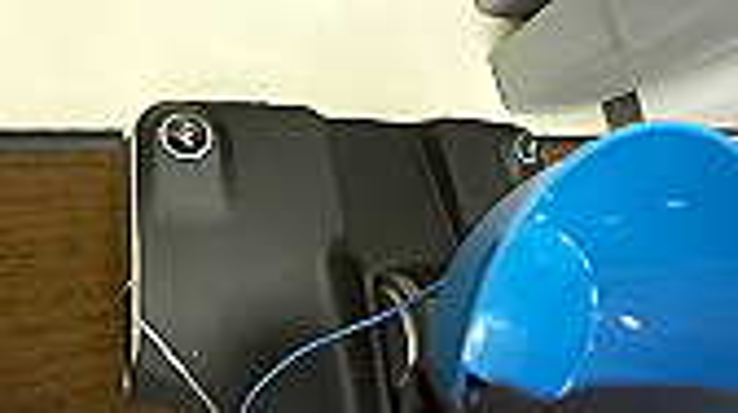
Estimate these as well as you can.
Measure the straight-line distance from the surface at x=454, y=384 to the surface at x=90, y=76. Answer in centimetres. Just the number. 81.5
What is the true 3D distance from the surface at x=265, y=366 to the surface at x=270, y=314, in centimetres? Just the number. 5.3
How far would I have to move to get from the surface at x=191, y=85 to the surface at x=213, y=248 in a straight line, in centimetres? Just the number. 48.7
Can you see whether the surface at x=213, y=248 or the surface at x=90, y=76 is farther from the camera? surface at x=90, y=76
